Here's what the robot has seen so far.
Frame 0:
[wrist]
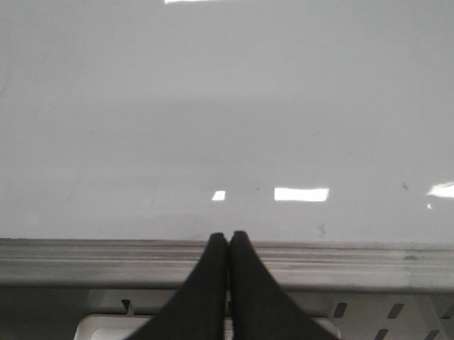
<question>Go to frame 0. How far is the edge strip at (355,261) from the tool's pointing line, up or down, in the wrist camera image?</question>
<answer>Down by 2 centimeters</answer>
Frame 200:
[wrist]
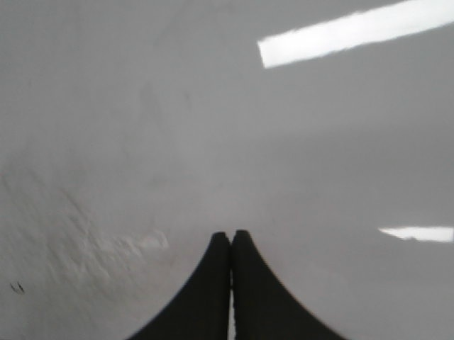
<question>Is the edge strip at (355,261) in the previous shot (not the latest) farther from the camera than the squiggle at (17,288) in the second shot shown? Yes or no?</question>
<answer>No</answer>
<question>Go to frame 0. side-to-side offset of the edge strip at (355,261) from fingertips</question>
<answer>Right by 5 centimeters</answer>
